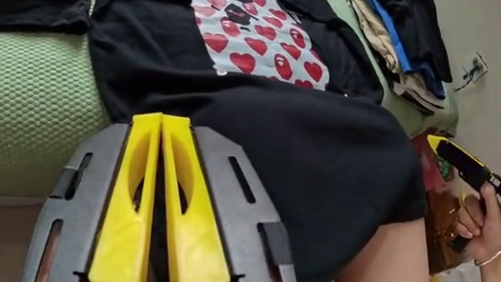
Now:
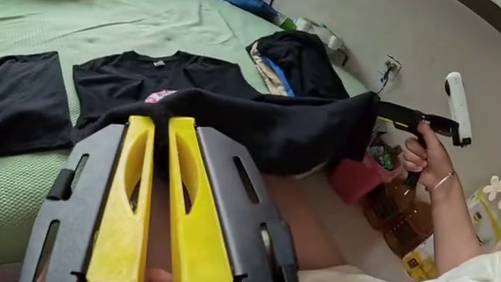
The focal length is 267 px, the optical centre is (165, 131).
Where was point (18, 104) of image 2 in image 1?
out of view
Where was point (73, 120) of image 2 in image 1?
out of view
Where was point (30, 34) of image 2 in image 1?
out of view
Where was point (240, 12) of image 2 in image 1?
out of view
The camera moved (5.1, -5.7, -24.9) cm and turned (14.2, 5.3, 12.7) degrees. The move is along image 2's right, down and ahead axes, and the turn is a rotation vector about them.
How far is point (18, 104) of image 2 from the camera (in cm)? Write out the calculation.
In image 1: out of view, so can't triangulate
Estimated depth ~ 61.1 cm
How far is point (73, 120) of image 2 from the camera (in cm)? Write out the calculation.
In image 1: out of view, so can't triangulate
Estimated depth ~ 66.2 cm
